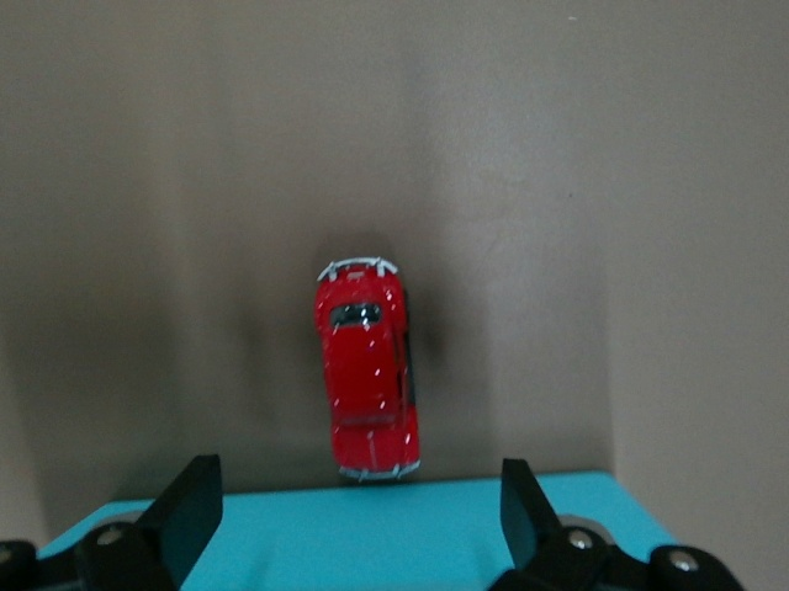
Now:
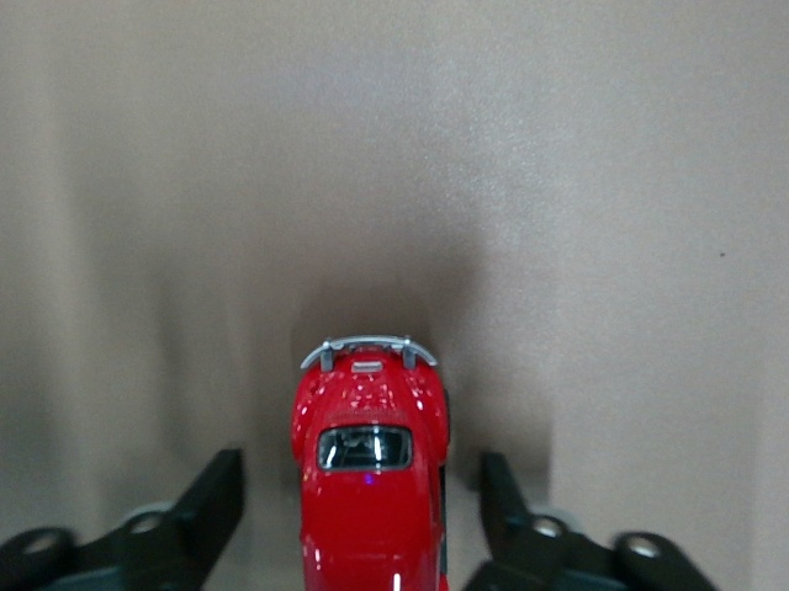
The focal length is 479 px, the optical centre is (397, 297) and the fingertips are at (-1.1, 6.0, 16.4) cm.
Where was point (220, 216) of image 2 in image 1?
[265, 195]
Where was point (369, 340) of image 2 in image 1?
[357, 261]
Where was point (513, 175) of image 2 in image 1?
[438, 155]
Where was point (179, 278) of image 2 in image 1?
[245, 235]
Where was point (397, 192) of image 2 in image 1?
[369, 172]
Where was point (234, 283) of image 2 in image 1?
[276, 235]
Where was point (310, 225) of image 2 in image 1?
[317, 197]
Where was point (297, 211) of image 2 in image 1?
[310, 188]
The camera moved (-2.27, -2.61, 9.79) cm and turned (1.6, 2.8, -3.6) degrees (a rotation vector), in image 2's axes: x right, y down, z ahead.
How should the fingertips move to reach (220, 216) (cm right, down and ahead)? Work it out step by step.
Match in image 1: (265, 195)
Lens distortion: small
With the camera's turn undone = (265, 195) rotated by (-1.6, -2.8, 3.6) degrees = (247, 199)
Disparity in x = 247 - 220 = 27 px
Pixels from centre = 247 - 397 = -150 px
Depth = (focal length * move right - pixels from centre * move ahead) / disparity = (479 * (-2.27) - (-150) * 9.79) / 27 = (-1087.33 - (-1468.5)) / 27 = 381.17 / 27 = 14.1 cm
Right of the camera = (x - centre x) * depth / focal length = (220 - 397) * 14.1 / 479 = -5.2 cm
Down from the camera = (y - centre y) * depth / focal length = (216 - 297) * 14.1 / 479 = -2.4 cm
From the fingertips = (right, down, depth) - fingertips = (-5.2, -2.4, 14.1) - (-1.1, 6.0, 16.4) = (-4.1, -8.4, -2.3) cm
Would closing now pinch that exact spot? no
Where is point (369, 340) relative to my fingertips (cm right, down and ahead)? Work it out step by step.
Match in image 1: (357, 261)
Lens distortion: small
With the camera's turn undone = (357, 261) rotated by (-1.6, -2.8, 3.6) degrees = (335, 271)
Disparity in y = 271 - 340 = -69 px
Pixels from centre = 271 - 297 = -26 px
Depth = (focal length * move down - pixels from centre * move ahead) / disparity = (479 * (-2.61) - (-26) * 9.79) / (-69) = (-1250.19 - (-254.54)) / (-69) = -995.65 / (-69) = 14.4 cm
Right of the camera = (x - centre x) * depth / focal length = (369 - 397) * 14.4 / 479 = -0.8 cm
Down from the camera = (y - centre y) * depth / focal length = (340 - 297) * 14.4 / 479 = 1.3 cm
From the fingertips = (right, down, depth) - fingertips = (-0.8, 1.3, 14.4) - (-1.1, 6.0, 16.4) = (0.3, -4.7, -2.0) cm
Would closing now pinch that exact spot? no
